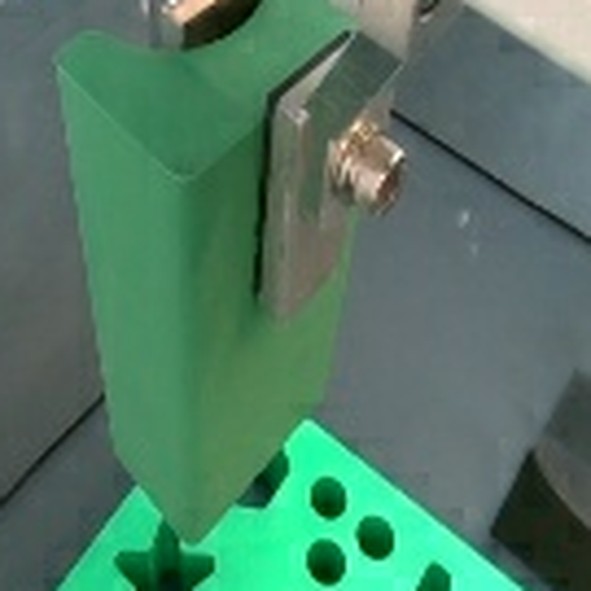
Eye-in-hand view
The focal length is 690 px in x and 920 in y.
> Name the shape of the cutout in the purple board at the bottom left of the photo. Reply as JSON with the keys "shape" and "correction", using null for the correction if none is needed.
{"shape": "star", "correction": "The board is bright green, not purple."}
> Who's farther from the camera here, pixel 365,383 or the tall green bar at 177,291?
Pixel 365,383 is further away.
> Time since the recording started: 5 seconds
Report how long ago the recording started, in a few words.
5 seconds ago
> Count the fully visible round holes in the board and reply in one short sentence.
There are three fully visible round holes in the board.
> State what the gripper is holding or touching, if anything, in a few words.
A tall green block
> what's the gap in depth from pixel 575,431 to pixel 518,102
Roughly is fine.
Roughly 8 in farther from the camera.
